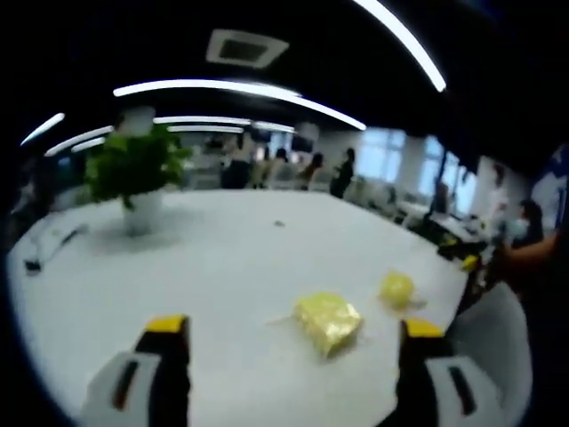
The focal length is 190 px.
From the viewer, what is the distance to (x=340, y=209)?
1016mm

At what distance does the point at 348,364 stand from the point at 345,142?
580.9cm

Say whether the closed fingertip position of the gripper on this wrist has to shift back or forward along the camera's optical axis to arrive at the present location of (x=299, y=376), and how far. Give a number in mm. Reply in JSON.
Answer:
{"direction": "forward", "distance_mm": 59}

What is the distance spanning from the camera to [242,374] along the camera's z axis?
0.17 m

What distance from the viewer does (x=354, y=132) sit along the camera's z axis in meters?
4.74

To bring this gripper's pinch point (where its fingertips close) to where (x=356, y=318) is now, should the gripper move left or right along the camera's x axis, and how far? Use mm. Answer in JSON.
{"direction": "right", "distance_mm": 95}

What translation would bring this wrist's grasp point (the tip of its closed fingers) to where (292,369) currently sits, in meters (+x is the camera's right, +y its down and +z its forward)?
(0.000, 0.127, 0.068)

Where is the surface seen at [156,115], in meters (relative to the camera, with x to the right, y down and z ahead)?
(-3.997, -3.366, 3.428)

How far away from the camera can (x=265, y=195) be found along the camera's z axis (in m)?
1.06

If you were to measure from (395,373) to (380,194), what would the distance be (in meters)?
4.50

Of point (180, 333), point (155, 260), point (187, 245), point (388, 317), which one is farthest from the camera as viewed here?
point (187, 245)

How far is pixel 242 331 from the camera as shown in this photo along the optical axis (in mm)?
238

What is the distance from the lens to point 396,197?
12.661 feet

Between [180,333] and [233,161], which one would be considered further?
[233,161]

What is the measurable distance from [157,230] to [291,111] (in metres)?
5.60

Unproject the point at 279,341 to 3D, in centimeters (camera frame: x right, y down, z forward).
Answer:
(-2.1, 15.7, 23.5)

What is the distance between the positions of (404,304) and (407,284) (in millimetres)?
45

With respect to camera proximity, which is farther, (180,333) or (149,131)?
(149,131)

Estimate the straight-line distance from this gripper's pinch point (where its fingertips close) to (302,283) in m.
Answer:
0.26

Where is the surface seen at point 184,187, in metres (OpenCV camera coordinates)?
(-1.794, -0.727, 2.595)

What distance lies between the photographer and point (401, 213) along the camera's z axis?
85.28 inches

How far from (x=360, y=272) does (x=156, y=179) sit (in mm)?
609

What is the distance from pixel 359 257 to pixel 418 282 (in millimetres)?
193

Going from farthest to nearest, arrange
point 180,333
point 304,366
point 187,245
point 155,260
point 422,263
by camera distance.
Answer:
point 422,263 → point 187,245 → point 155,260 → point 304,366 → point 180,333

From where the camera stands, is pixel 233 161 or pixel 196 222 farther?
pixel 233 161

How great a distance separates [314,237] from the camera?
60.3 cm

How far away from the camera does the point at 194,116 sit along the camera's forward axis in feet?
13.45
